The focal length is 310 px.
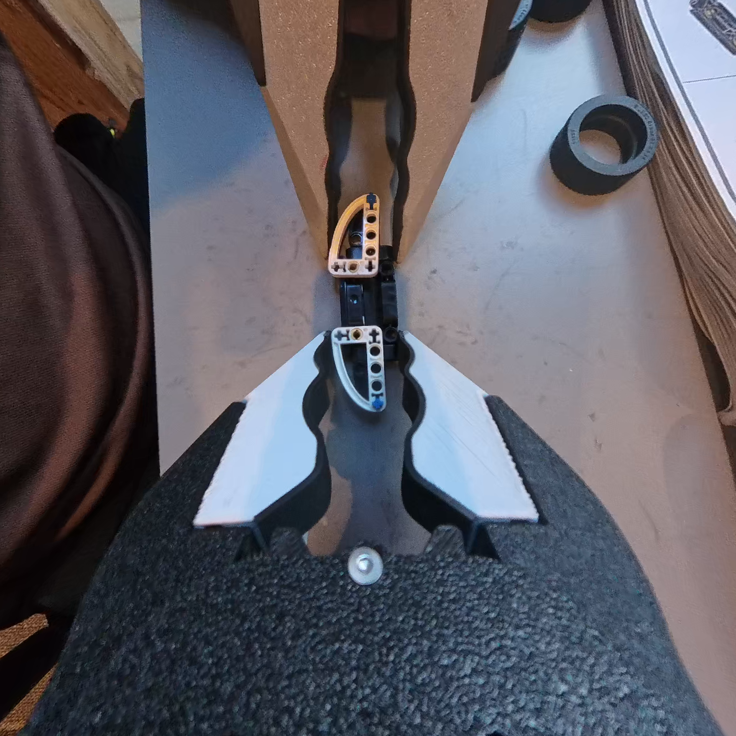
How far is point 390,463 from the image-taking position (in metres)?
0.149

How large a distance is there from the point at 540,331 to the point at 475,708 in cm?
14.7

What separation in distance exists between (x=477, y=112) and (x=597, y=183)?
0.071 meters

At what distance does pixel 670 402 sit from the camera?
5.78 inches

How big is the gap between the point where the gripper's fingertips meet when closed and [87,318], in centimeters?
17.3

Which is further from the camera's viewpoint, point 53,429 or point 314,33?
point 53,429

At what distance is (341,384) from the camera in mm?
153

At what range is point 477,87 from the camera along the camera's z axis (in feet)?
0.356

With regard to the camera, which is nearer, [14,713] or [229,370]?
[229,370]

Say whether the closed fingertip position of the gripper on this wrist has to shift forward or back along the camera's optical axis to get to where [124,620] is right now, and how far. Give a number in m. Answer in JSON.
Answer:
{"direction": "back", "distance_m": 0.105}

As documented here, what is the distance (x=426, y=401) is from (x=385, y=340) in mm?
56

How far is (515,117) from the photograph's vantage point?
6.38 inches

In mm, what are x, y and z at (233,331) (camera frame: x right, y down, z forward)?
(-68, -18, 157)

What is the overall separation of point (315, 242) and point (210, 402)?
9.7cm

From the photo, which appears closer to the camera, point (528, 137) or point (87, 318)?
point (528, 137)

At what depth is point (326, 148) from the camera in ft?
0.381

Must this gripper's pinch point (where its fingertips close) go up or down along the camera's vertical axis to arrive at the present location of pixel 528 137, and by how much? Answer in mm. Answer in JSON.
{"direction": "up", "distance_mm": 106}

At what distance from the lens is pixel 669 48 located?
0.145 m

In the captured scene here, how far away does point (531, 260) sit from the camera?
155 millimetres

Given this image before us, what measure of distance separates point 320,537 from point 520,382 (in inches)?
4.78

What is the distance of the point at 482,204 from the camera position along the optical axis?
159 millimetres

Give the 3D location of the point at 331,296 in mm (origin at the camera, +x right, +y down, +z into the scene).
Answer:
(-19, -37, 157)

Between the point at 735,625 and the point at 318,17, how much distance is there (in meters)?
0.289

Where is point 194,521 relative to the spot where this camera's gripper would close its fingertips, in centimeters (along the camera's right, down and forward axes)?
(-3.4, 4.5, -9.1)

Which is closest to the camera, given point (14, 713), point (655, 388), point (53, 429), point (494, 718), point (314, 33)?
point (494, 718)

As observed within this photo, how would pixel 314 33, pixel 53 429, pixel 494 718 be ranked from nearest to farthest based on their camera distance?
1. pixel 494 718
2. pixel 314 33
3. pixel 53 429

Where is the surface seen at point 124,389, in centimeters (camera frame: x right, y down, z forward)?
(-16.3, 1.4, 20.6)
